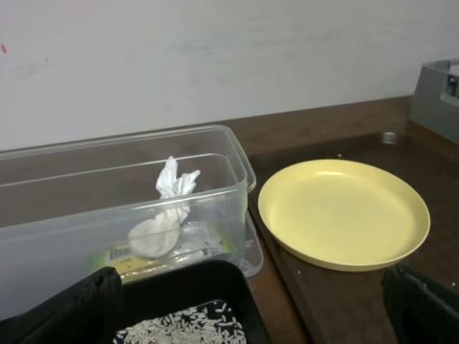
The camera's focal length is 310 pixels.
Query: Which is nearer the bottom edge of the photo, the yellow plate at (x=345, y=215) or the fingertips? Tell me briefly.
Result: The fingertips are closer to the bottom edge than the yellow plate at (x=345, y=215).
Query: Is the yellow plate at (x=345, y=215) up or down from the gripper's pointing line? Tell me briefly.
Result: Move the gripper down.
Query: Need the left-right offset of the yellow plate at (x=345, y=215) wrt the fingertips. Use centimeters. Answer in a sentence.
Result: Measured left/right from the fingertips, the yellow plate at (x=345, y=215) sits 10.9 cm right.
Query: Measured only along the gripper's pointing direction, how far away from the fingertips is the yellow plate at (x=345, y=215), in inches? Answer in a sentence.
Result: Along the gripper's pointing direction, the yellow plate at (x=345, y=215) lies ahead of the fingertips by 9.0 in.
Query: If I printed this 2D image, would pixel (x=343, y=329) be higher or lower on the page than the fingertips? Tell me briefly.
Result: In the 2D image, pixel (x=343, y=329) appears lower than the fingertips.
